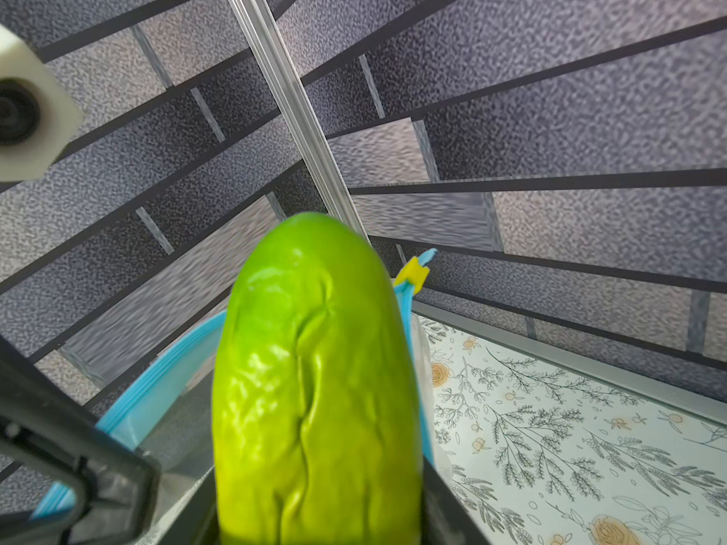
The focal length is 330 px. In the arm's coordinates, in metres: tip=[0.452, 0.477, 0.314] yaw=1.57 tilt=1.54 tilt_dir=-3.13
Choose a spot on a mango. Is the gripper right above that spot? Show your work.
Mango: at (316, 391)
Going straight down, the gripper lands at: (319, 469)
Gap right in the image ~ 0.017 m
Gap up in the image ~ -0.010 m, after correcting for the viewing angle (in raw pixels, the point is above the landing spot)
Image right, in the arm's axes = (cos(yaw), sin(yaw)) = (cos(1.57), sin(1.57)) = (0.001, 1.000)
Image up, in the arm's axes = (-sin(yaw), cos(yaw)) = (-1.000, 0.001)
Move = gap right * image right + gap up * image up = 0.017 * (0.001, 1.000) + (-0.010) * (-1.000, 0.001) = (0.010, 0.017) m
Goal = tip + move = (0.452, 0.477) + (0.010, 0.017) = (0.462, 0.494) m
Length of the move = sqrt(0.010**2 + 0.017**2) = 0.01972 m
Lined up (within 0.02 m)? 0.01972 < 0.02, so yes
